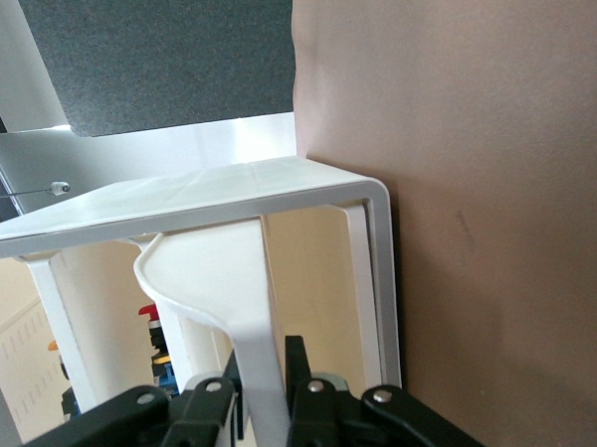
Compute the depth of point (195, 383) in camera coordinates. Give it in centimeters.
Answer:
~14.5 cm
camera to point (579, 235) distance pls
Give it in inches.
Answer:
~4.4 in
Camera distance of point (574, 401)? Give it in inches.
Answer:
~4.8 in
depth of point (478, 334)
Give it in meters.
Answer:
~0.175 m
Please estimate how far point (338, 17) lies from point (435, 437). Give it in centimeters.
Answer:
~32.1 cm
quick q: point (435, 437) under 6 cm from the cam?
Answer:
nope
